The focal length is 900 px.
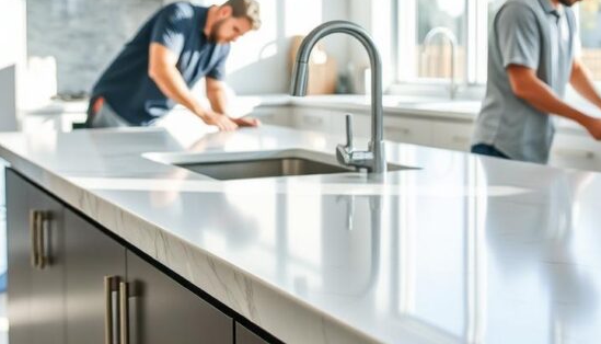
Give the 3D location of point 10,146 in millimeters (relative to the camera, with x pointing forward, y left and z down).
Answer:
(2395, 754, -69)

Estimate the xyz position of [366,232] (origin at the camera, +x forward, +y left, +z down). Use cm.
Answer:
(116, -8, 8)

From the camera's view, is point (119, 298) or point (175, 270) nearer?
point (175, 270)

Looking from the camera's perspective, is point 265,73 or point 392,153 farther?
point 265,73

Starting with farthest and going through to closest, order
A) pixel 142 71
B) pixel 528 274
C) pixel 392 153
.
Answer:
1. pixel 142 71
2. pixel 392 153
3. pixel 528 274

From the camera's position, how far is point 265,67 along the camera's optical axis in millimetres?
5722

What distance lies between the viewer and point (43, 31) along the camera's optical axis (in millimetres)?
5433

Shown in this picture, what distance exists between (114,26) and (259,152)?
361 centimetres

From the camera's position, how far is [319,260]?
3.29 feet

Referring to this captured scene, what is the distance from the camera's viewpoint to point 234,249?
1.07 meters

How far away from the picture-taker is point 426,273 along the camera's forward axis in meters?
0.93

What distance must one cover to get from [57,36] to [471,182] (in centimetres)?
431

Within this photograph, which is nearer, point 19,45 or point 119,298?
point 119,298

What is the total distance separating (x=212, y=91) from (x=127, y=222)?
230cm

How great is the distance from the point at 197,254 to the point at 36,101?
433 cm

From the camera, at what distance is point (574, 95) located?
13.9 feet

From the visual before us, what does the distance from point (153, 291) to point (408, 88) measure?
14.6 ft

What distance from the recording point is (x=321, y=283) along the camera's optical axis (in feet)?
2.95

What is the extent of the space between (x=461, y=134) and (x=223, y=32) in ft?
4.07

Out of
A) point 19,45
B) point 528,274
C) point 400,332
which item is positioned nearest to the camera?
point 400,332

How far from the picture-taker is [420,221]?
4.02 feet

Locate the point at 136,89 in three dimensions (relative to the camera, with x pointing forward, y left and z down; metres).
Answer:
(3.70, 0.67, -0.34)

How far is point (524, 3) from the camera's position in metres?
2.88
